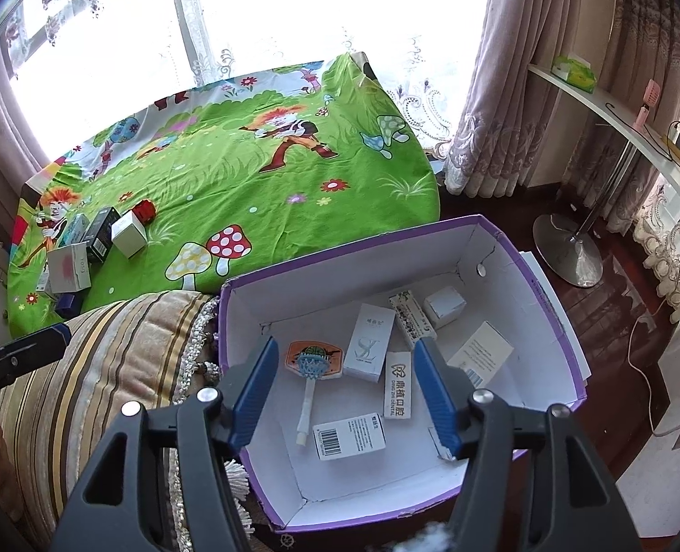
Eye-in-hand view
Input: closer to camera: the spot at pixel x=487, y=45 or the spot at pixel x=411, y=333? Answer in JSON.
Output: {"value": "spot at pixel x=411, y=333"}
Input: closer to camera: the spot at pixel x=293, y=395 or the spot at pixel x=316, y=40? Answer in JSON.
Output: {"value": "spot at pixel x=293, y=395"}
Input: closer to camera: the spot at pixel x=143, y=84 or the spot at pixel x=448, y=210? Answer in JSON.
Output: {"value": "spot at pixel x=143, y=84"}
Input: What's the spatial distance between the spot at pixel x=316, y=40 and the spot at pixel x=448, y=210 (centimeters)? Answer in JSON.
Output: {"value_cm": 84.8}
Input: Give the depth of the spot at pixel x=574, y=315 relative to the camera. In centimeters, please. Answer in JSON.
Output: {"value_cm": 83.3}
